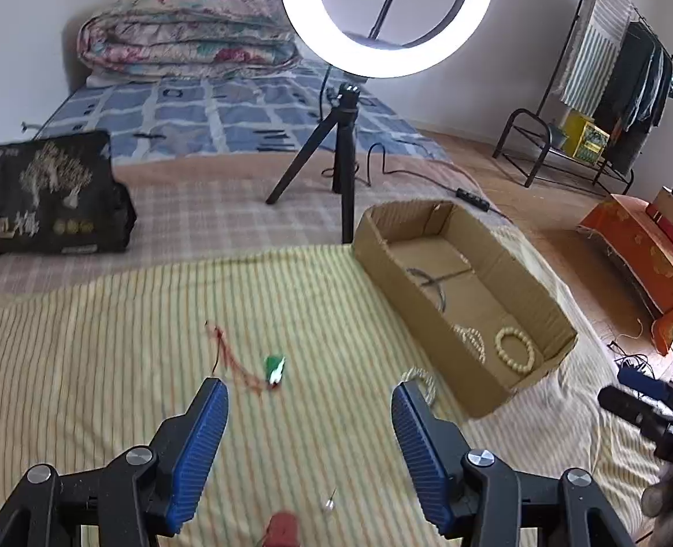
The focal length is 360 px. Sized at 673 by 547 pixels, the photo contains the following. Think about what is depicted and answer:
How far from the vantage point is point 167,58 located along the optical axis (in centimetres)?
85.0

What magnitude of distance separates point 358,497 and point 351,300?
0.679ft

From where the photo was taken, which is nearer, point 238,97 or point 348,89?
point 348,89

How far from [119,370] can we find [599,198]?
315.3 cm

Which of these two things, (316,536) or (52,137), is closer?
(316,536)

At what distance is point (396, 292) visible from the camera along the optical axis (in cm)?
37.5

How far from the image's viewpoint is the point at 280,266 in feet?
1.316

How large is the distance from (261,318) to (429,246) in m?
0.263

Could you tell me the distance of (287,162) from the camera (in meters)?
0.582

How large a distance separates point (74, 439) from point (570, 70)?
230.9 cm

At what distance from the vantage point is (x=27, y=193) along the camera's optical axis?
27.6cm

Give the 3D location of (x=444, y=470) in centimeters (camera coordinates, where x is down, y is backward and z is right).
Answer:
(4.4, -7.0, 2.5)

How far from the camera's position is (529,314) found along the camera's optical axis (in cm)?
40.5

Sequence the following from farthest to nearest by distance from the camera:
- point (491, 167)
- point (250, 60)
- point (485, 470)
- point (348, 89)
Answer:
1. point (491, 167)
2. point (250, 60)
3. point (348, 89)
4. point (485, 470)

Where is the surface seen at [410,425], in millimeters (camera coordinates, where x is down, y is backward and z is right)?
(42, -92, 21)

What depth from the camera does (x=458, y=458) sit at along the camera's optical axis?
0.074 meters

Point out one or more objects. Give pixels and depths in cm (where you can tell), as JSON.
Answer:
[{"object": "green pendant", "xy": [274, 369], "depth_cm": 30.5}, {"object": "black bag", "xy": [45, 192], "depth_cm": 28.4}, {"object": "folded quilt", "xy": [190, 30], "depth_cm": 82.6}, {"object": "yellow striped sheet", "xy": [17, 395], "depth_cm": 20.6}, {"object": "small pearl pin", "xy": [327, 505], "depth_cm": 22.8}, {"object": "tripod", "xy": [387, 2]}]

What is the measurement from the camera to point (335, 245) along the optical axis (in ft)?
1.458
